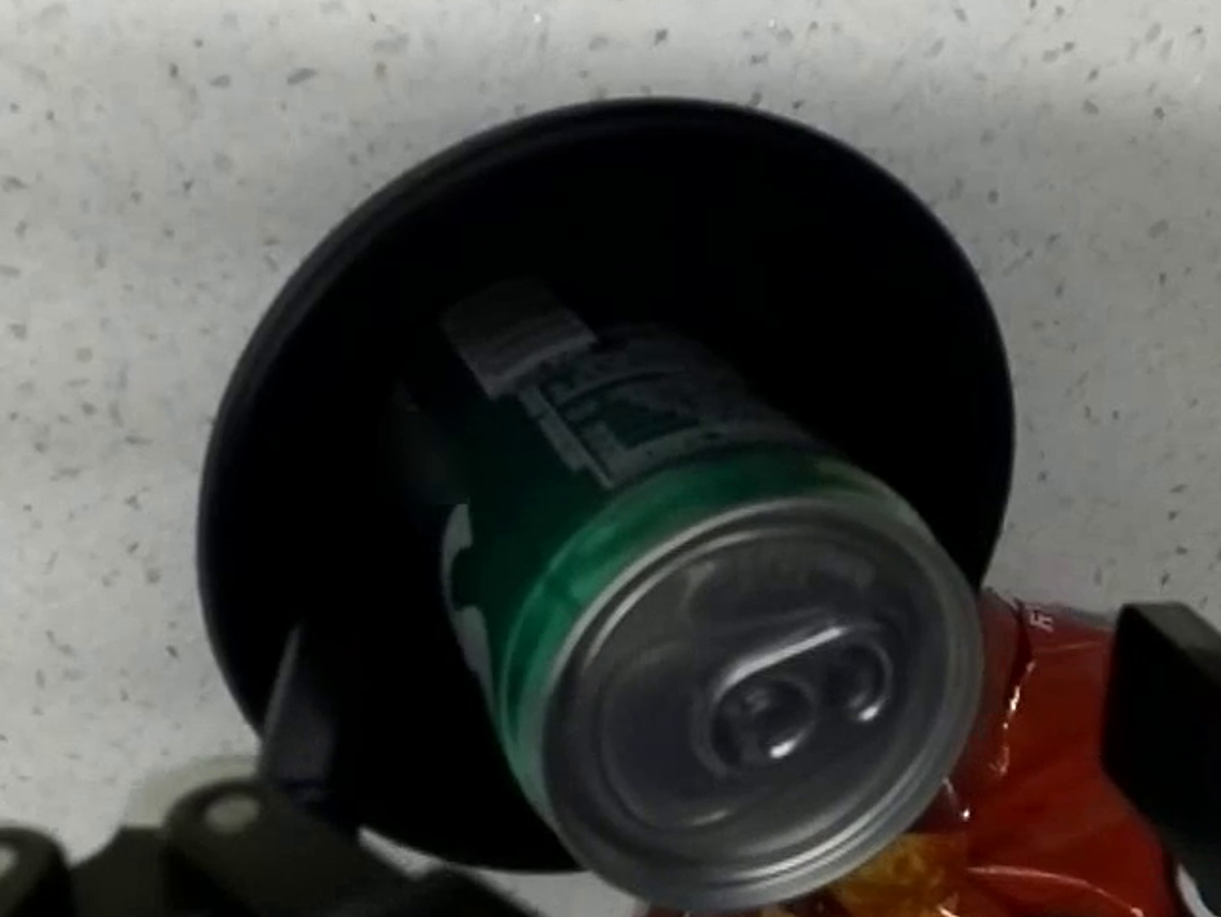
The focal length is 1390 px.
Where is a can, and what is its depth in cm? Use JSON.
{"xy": [712, 600], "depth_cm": 15.1}
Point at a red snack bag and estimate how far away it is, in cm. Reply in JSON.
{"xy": [1033, 872], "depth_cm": 27.0}
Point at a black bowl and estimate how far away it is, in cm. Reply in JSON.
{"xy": [795, 286], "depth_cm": 20.6}
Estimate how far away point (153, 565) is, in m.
0.259
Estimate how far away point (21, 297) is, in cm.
23.1
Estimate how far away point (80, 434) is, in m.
0.244
